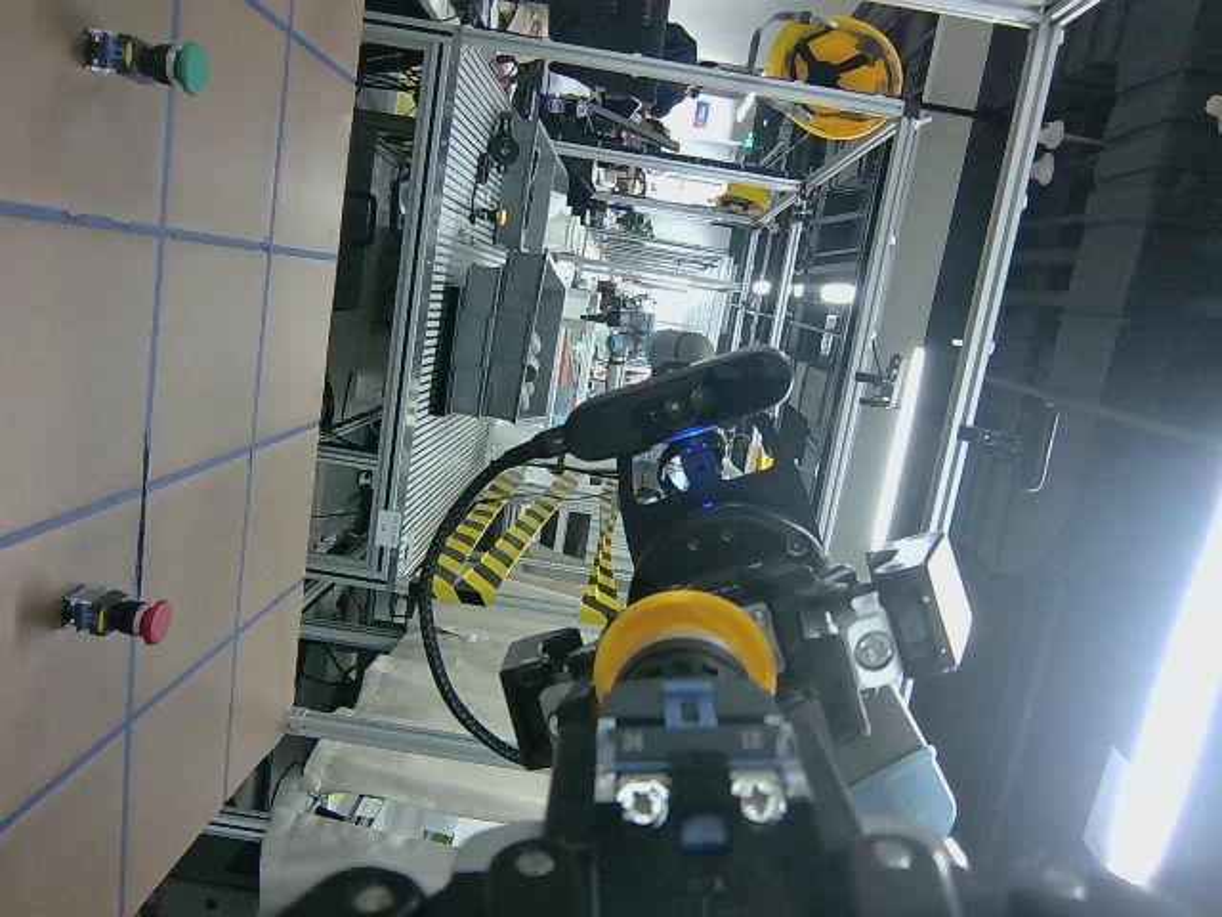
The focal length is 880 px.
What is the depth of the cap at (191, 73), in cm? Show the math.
Actual size ~ 3.8 cm
Endpoints: (191, 41), (191, 94)
Size in the image = 94 - 41 = 53 px
Distance from the camera = focal length * actual size / size in the image = 880 * 3.8 / 53 = 63.1 cm
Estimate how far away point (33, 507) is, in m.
0.68
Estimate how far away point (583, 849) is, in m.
0.12
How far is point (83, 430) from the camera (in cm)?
72.9
